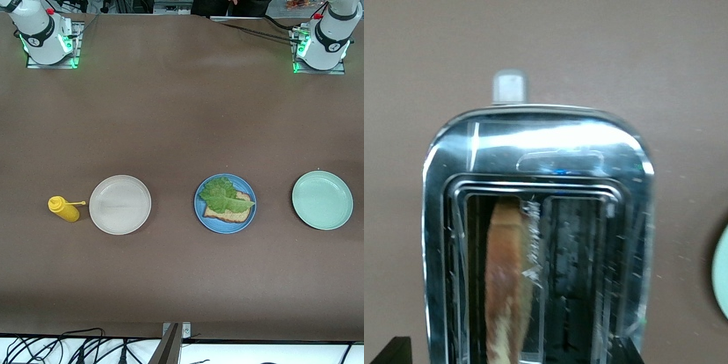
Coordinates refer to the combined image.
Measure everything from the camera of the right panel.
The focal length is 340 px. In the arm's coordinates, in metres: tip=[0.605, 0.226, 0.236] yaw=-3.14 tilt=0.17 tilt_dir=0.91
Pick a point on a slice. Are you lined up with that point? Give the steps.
Slice: pixel (506, 290)
Going straight down, the gripper lands at: (519, 320)
Error right in the image ~ -0.007 m
Error up in the image ~ 0.018 m
Image right, in the arm's axes = (cos(yaw), sin(yaw)) = (cos(-3.14), sin(-3.14)) = (-1.000, -0.002)
Image up, in the arm's axes = (-sin(yaw), cos(yaw)) = (0.002, -1.000)
Move = error right * image right + error up * image up = -0.007 * (-1.000, -0.002) + 0.018 * (0.002, -1.000) = (0.007, -0.018) m
Goal = tip + move = (0.605, 0.226) + (0.007, -0.018) = (0.612, 0.208) m
Length of the move = sqrt(0.007**2 + (-0.018)**2) = 0.019 m
Lined up (within 0.02 m)? 0.019 < 0.02, so yes
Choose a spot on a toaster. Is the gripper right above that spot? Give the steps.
Toaster: pixel (541, 137)
Going straight down, the gripper lands at: (519, 320)
Error right in the image ~ 0.009 m
Error up in the image ~ 0.097 m
Image right, in the arm's axes = (cos(yaw), sin(yaw)) = (cos(-3.14), sin(-3.14)) = (-1.000, -0.002)
Image up, in the arm's axes = (-sin(yaw), cos(yaw)) = (0.002, -1.000)
Move = error right * image right + error up * image up = 0.009 * (-1.000, -0.002) + 0.097 * (0.002, -1.000) = (-0.009, -0.097) m
Goal = tip + move = (0.605, 0.226) + (-0.009, -0.097) = (0.596, 0.129) m
Length of the move = sqrt((-0.009)**2 + (-0.097)**2) = 0.097 m
Lined up (within 0.02 m)? 0.097 >= 0.02, so no
